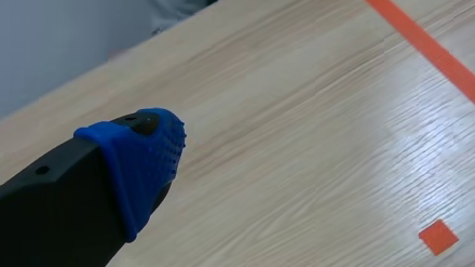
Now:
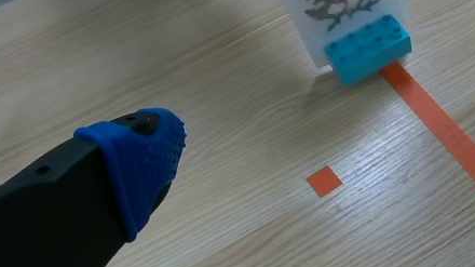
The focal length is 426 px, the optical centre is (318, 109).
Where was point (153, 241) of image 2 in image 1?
out of view
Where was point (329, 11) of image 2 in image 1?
moved
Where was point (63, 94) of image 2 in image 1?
hidden
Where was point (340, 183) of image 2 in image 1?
[456, 239]
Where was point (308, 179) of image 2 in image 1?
[420, 235]
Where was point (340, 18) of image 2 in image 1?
moved
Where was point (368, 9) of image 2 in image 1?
moved
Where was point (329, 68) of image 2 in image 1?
moved
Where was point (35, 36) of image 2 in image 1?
[135, 93]
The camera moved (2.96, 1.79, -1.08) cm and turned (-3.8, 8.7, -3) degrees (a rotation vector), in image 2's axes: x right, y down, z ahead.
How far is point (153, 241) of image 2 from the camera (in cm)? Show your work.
Match in image 1: out of view, so can't triangulate
Estimated depth: about 31.0 cm
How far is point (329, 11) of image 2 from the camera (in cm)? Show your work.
Match in image 1: it moved, so can't triangulate
Estimated depth: about 33.8 cm
